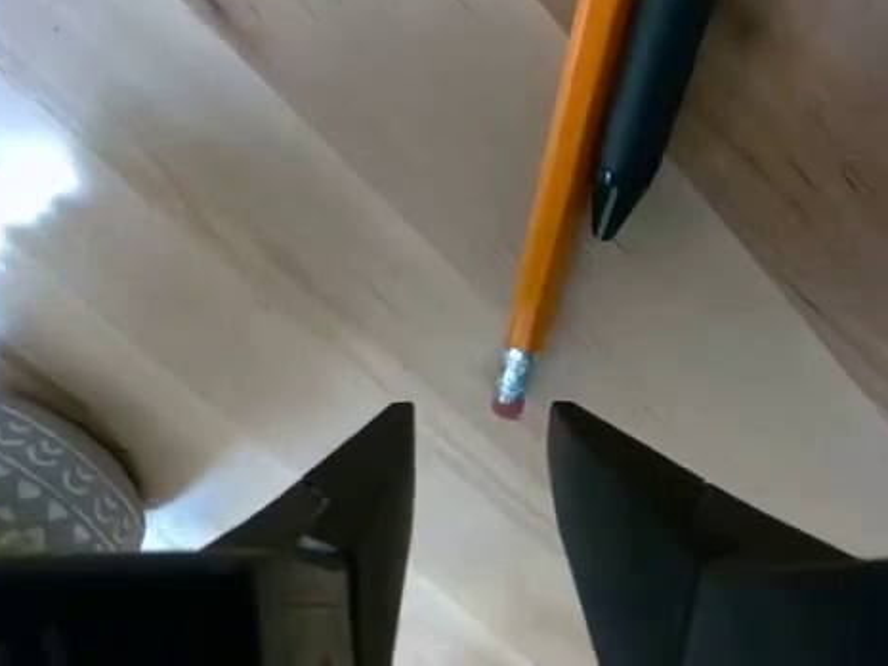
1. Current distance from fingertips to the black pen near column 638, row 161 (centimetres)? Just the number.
5.1
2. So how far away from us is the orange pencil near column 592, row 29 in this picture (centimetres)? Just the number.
8.4
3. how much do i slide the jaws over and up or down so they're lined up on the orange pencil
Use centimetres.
1.1 to the right, 6.5 up
